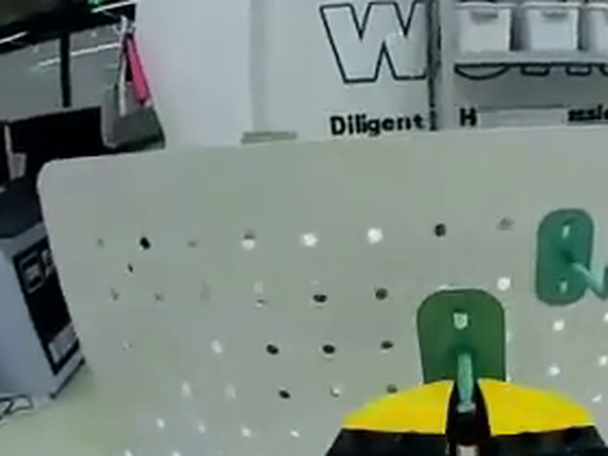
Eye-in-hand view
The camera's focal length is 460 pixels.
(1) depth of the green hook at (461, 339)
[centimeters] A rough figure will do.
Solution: 12
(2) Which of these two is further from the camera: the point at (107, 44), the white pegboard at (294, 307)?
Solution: point at (107, 44)
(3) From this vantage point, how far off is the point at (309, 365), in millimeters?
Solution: 205
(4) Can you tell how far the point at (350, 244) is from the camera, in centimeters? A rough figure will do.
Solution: 18
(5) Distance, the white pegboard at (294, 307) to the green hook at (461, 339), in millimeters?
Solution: 93
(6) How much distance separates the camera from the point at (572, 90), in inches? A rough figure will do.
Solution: 88
